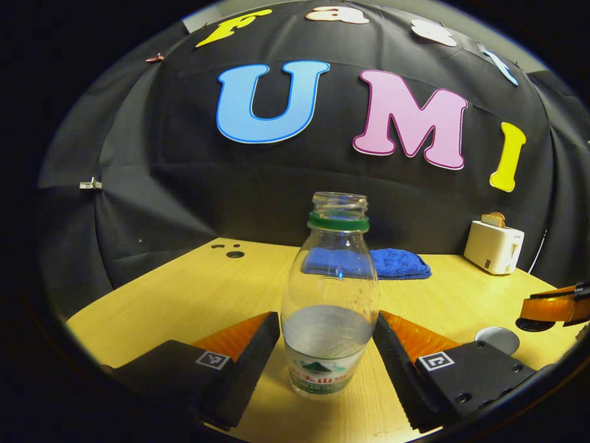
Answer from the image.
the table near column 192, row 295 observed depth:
12.9 inches
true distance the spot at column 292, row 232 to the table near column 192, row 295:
14.3 inches
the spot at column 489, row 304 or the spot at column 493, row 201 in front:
The spot at column 489, row 304
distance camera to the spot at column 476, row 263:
17.7 inches
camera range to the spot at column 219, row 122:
18.7 inches
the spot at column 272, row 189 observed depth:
21.7 inches
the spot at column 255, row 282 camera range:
16.0 inches
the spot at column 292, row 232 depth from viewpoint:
23.8 inches
